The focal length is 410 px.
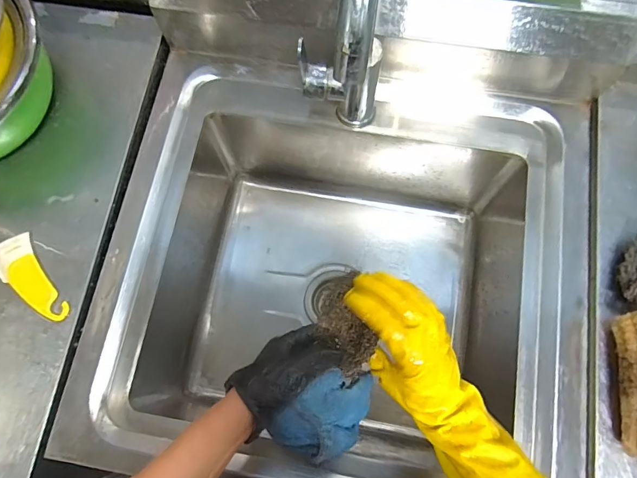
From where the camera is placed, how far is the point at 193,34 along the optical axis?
23.16 inches

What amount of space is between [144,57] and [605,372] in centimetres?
71.5

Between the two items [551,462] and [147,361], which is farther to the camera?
[147,361]

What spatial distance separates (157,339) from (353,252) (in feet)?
1.197

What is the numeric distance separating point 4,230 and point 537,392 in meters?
0.690

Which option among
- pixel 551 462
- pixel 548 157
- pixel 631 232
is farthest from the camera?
pixel 548 157

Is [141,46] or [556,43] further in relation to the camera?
[141,46]

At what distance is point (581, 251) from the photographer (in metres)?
0.513

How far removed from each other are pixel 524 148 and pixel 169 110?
48.9 centimetres

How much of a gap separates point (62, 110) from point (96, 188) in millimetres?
130

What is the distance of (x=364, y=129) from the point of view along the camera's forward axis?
593mm

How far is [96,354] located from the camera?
0.495 m

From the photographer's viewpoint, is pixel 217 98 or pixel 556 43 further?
pixel 217 98

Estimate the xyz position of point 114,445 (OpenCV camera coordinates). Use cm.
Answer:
(-23.5, 23.9, 46.3)

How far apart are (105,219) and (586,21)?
0.625 m

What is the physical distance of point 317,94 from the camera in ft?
1.744

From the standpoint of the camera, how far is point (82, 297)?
504 mm

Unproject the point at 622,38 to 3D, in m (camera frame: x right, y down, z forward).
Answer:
(0.347, -0.229, 0.490)

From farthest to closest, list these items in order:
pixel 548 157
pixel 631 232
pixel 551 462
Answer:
pixel 548 157 > pixel 631 232 > pixel 551 462

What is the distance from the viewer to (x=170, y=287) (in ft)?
1.865

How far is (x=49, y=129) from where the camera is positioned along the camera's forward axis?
56.7cm

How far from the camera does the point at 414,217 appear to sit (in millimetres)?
782

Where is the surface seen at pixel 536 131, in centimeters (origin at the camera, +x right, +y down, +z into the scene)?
(29.1, -14.2, 56.5)
